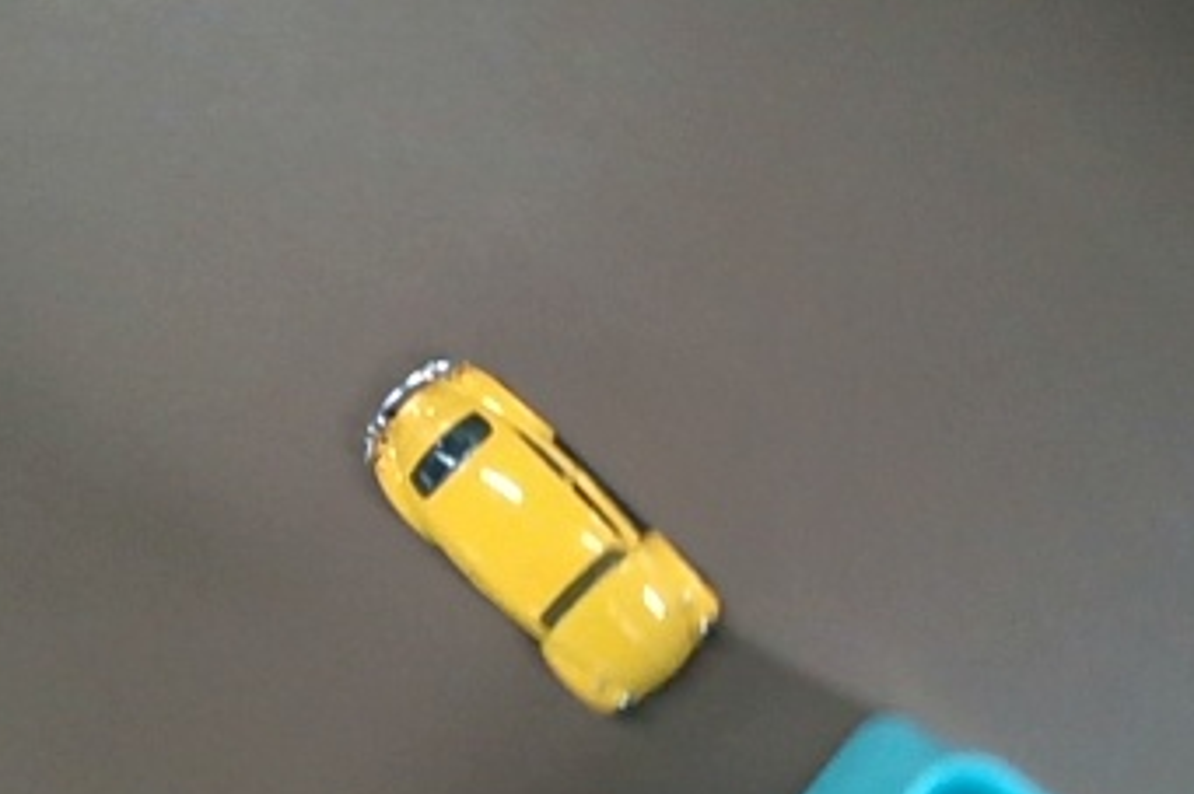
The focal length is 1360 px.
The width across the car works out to 4.4 centimeters.
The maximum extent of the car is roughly 11.2 centimeters.
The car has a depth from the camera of 36.2 centimeters.
